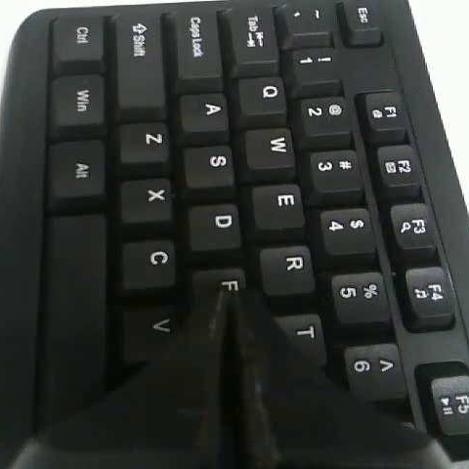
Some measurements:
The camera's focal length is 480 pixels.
Q: Does the TCP fall short of the keyboard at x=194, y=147 after 0.033 m along its heading?
[a] No
[b] Yes
A: b
Q: Self-check: in my camera frame, up or down to aim at the keyboard?
[a] up
[b] down
A: a
Q: How far does the keyboard sit to either side of the jaws? Roughly is fine.
A: 0.01 m to the left.
